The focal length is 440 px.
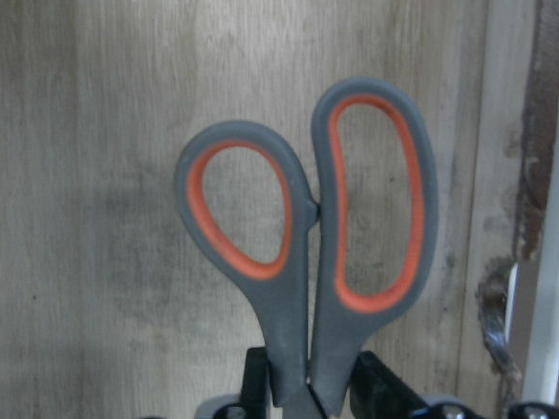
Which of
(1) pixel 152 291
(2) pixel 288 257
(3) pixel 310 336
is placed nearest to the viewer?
(2) pixel 288 257

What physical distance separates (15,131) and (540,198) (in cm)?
20.9

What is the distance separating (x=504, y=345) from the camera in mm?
164

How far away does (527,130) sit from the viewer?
0.471 feet

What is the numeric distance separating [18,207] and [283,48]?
13.8cm

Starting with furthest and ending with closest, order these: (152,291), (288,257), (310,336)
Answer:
(152,291) → (310,336) → (288,257)

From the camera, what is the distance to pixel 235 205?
8.12 inches

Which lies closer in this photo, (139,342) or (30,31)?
(30,31)

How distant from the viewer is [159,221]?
0.672ft

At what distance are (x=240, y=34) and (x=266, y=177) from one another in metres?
0.063

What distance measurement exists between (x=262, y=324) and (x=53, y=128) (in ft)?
0.424

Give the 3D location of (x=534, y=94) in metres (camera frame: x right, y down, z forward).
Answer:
(0.081, -0.037, 0.140)

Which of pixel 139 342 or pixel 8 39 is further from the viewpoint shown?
pixel 139 342

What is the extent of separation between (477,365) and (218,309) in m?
0.115

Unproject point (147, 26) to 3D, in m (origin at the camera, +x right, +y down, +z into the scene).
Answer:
(-0.057, -0.079, 0.191)

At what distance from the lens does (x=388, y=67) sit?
20.2 centimetres

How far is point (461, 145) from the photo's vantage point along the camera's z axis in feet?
0.578

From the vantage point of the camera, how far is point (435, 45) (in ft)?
0.636

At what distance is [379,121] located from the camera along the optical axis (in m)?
0.205

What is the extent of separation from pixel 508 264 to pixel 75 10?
19.8 cm

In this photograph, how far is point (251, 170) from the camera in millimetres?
204

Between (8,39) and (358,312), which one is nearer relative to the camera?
(358,312)

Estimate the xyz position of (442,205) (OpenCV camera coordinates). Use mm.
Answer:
(68, -2, 185)
